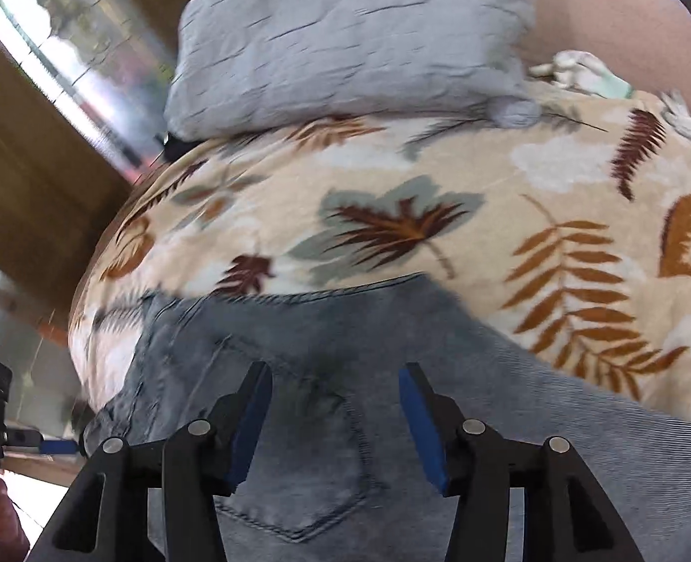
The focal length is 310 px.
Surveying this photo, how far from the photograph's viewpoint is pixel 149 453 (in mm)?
63

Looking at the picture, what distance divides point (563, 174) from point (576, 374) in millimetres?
183

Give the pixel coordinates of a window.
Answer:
(68, 61)

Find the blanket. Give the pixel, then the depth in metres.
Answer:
(427,186), 0.268 metres

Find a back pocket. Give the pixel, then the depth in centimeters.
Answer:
(307,470), 15.8 centimeters

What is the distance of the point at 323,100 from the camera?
336 mm

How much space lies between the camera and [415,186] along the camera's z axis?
0.896ft

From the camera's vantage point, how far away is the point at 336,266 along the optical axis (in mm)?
251

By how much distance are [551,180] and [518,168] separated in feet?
0.112

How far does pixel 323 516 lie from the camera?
0.139 m

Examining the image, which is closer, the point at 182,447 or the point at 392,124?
the point at 182,447

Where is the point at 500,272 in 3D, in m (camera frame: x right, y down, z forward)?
(0.112, -0.007, 0.202)

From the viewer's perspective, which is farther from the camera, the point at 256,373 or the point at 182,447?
the point at 256,373

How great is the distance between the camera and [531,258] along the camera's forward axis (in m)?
0.198

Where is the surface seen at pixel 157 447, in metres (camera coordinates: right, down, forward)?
(-0.053, 0.048, 0.066)

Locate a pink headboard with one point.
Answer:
[602, 11]

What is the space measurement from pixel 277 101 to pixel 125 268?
1.103 feet

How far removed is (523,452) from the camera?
6.3 centimetres

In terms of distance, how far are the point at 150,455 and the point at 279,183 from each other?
329 millimetres

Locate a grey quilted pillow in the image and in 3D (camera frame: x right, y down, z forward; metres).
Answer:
(352, 31), at (0.012, -0.283, 0.263)

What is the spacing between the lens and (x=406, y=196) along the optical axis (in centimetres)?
26.9

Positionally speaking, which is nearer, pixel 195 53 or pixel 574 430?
pixel 574 430

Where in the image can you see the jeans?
(327,335)
